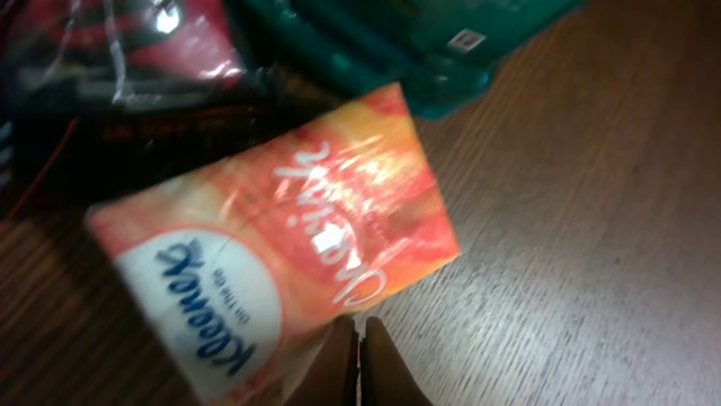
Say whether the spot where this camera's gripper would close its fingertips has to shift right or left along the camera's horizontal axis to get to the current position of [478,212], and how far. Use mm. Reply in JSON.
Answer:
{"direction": "right", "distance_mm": 45}

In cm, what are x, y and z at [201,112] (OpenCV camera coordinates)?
(-4.3, -2.5, 10.1)

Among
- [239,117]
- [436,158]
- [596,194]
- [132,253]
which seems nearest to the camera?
[132,253]

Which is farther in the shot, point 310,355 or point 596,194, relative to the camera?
point 596,194

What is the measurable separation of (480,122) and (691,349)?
0.481ft

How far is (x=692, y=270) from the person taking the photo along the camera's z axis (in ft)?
0.570

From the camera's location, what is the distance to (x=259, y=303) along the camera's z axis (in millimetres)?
82

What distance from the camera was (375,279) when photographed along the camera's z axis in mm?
89

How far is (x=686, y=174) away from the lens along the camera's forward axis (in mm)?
181

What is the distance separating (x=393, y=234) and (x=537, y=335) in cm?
9.0

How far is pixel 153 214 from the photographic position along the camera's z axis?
75 millimetres

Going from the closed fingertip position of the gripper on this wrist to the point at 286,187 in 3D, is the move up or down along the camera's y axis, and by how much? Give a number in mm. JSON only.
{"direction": "up", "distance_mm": 38}

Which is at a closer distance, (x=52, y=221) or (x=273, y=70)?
(x=52, y=221)

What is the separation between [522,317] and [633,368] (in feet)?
0.208

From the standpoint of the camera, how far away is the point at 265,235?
81 mm

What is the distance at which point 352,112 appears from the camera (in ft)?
0.281

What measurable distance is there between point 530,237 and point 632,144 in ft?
0.259

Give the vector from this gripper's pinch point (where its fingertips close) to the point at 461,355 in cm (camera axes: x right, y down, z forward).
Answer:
(3.6, 1.9, 3.2)

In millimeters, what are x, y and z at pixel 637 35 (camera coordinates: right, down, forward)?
(141, -84, 182)

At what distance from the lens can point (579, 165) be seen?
15.7 cm

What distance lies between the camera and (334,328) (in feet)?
0.277

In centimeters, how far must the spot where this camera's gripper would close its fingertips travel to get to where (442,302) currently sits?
4.4

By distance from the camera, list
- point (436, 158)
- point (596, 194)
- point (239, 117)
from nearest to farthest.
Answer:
point (239, 117) → point (436, 158) → point (596, 194)

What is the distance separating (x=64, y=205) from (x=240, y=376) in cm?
6.3

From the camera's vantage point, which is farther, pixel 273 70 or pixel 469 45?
pixel 273 70

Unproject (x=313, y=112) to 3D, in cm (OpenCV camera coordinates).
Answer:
(-1.4, -2.9, 11.8)

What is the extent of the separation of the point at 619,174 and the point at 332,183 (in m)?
0.149
